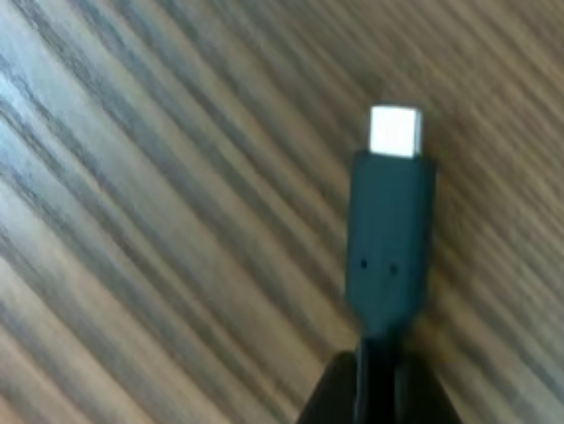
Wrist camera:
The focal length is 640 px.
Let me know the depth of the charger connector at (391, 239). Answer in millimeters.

90mm

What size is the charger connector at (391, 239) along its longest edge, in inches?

1.4in

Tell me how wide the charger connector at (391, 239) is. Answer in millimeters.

12mm

